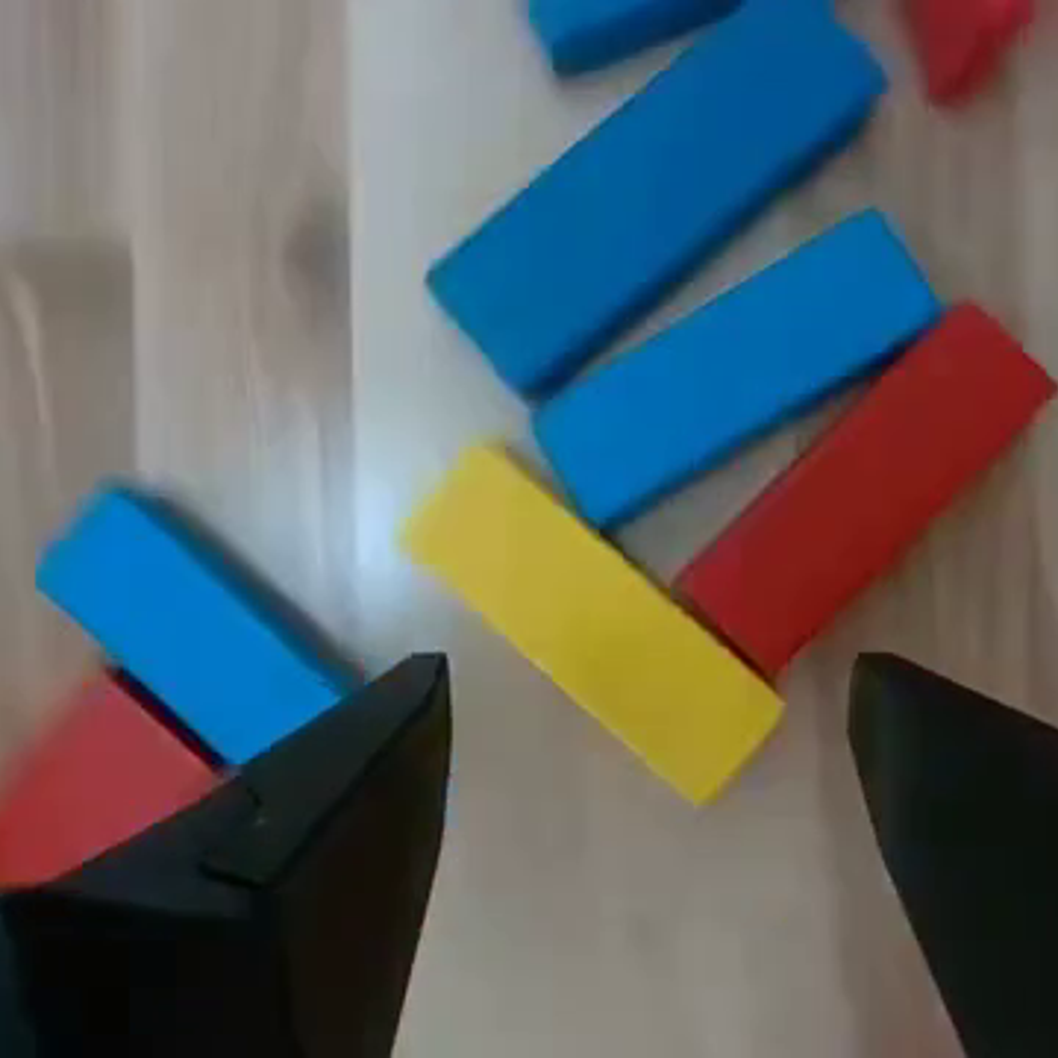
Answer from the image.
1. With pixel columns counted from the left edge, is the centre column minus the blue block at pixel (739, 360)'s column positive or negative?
Negative
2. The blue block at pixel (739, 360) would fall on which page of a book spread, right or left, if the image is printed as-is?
Right
